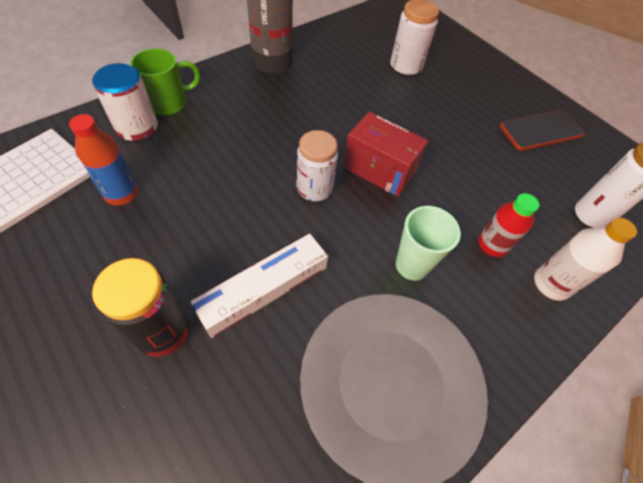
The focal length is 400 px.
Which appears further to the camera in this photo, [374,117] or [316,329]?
[374,117]

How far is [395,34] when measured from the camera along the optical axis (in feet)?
3.140

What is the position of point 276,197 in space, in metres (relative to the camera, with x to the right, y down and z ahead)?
(-0.076, -0.074, 0.680)

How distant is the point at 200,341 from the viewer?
1.787 ft

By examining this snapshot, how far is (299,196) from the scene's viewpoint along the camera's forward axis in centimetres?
68.5

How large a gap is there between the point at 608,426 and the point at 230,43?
254.9 cm

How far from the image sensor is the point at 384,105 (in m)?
0.822

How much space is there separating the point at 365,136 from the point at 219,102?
0.322 meters

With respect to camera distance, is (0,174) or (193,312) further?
(0,174)

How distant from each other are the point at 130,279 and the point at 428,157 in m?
0.556

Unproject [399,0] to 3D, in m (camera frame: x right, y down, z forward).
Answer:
(0.201, -0.623, 1.039)

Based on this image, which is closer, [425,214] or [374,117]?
[425,214]

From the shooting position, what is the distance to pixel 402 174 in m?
0.654

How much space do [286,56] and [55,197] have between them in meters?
0.510

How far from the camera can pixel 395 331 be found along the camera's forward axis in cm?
56.6

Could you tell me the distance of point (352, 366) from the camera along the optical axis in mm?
537

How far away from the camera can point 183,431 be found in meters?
0.487
